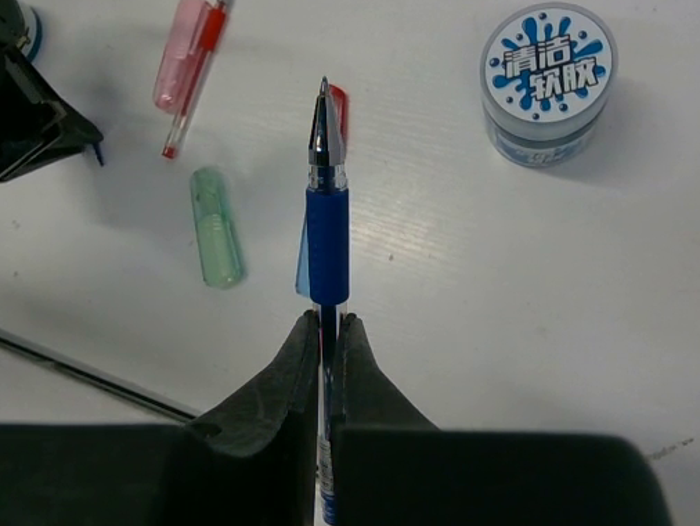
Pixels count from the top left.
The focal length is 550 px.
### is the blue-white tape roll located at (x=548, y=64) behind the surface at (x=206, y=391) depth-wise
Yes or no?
No.

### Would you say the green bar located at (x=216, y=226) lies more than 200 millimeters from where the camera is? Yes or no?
Yes.

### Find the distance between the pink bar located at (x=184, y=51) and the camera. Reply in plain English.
The picture puts the pink bar located at (x=184, y=51) at a depth of 390 millimeters.

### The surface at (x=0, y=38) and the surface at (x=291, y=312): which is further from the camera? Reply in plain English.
Ranking the surface at (x=0, y=38) and the surface at (x=291, y=312) by depth, the farther comes out as the surface at (x=291, y=312).

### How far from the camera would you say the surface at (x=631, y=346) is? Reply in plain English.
The surface at (x=631, y=346) appears at a camera distance of 299 millimeters.

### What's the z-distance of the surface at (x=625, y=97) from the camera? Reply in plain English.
From the lens, the surface at (x=625, y=97) is about 311 millimeters away.

